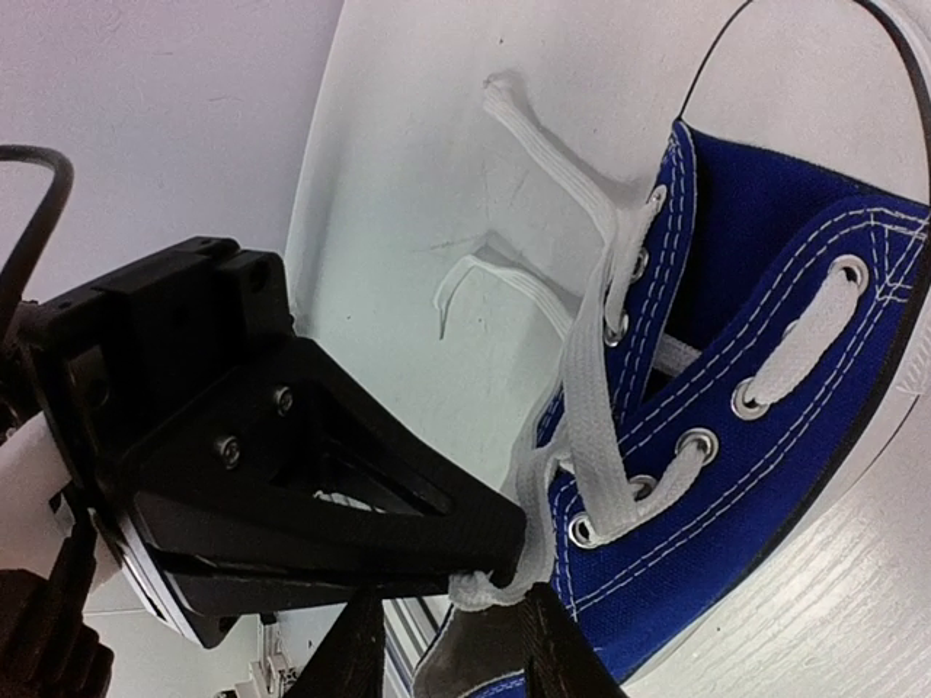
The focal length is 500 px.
In the left-right direction, the sneaker seen at (745, 364) is displaced from the claw by 57 mm right.
The remaining forward travel before the fingers are even with the sneaker seen at (745, 364) is 18 mm.
In the gripper frame, the vertical correction needed to align with the sneaker seen at (745, 364) is 45 mm up.
